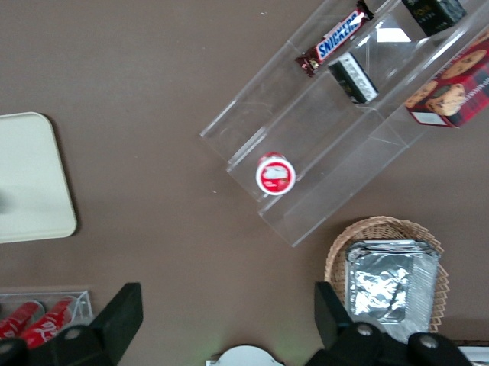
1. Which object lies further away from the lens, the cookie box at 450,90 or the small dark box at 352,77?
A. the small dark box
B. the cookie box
A
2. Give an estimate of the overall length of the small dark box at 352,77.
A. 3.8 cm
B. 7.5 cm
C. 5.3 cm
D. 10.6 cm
B
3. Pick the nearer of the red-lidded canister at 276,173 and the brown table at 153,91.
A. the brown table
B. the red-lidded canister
B
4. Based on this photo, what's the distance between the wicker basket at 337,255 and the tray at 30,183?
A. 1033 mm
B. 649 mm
B
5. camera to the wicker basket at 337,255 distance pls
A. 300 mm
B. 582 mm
B
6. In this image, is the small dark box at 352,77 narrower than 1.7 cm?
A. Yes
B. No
B
